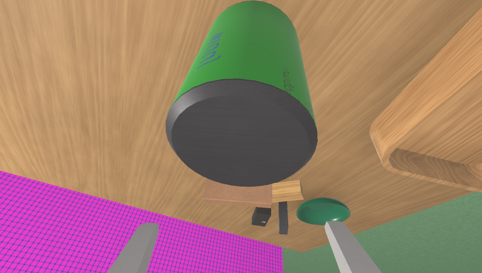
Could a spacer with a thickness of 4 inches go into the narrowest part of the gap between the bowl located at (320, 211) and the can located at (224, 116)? Yes.
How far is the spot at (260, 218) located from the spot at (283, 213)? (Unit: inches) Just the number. 3
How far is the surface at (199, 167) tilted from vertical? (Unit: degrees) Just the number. 90
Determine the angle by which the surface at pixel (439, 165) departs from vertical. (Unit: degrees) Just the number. 0
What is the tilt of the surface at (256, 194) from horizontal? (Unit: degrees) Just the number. 90
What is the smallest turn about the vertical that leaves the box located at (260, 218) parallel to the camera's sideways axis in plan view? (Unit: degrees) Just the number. 83
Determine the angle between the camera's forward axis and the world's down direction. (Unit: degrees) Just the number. 47
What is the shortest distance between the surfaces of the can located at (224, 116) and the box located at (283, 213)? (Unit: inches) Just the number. 8
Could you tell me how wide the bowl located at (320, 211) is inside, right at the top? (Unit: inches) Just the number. 3
